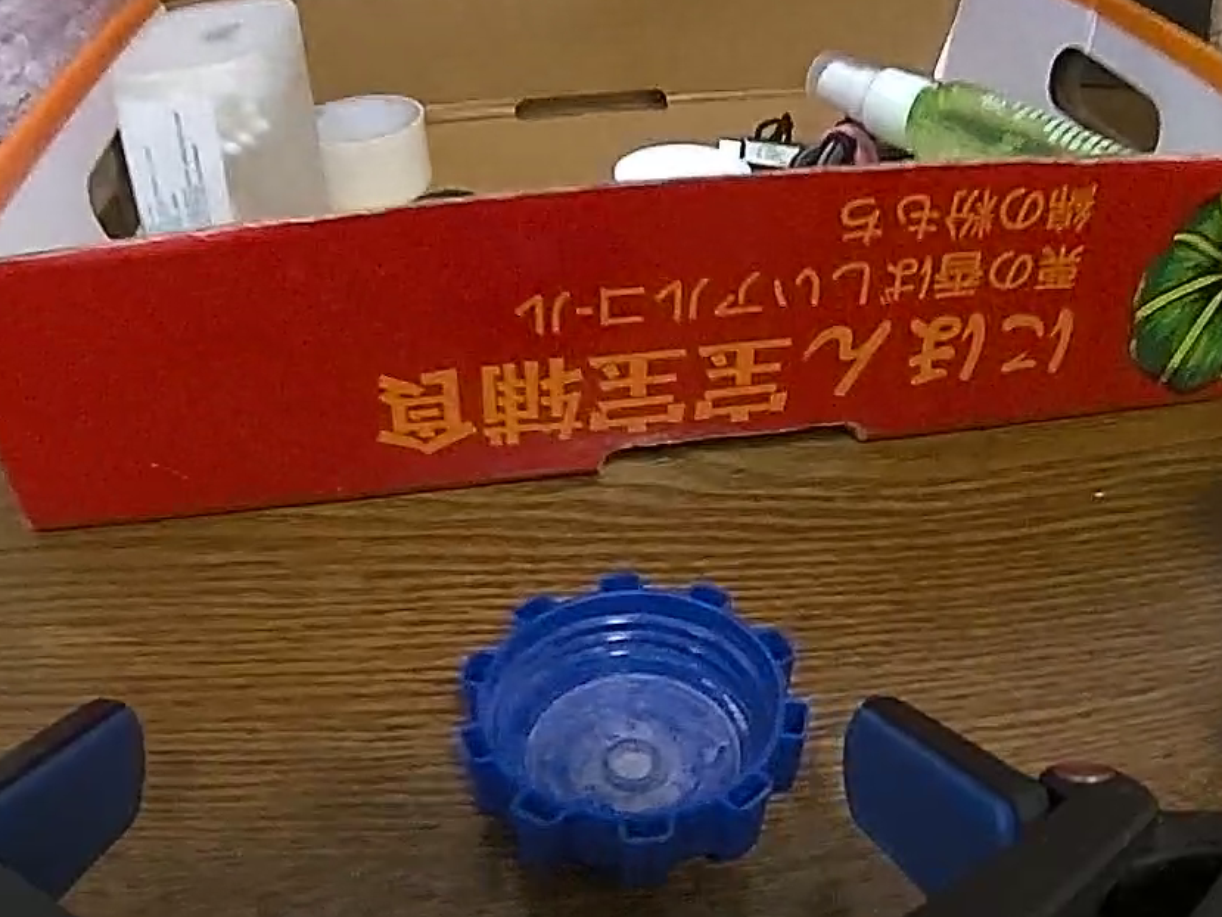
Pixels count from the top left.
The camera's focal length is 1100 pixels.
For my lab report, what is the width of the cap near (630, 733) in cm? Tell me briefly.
Somewhere near 5.1 centimetres.
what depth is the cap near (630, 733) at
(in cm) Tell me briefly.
I'd say 16.9 centimetres.
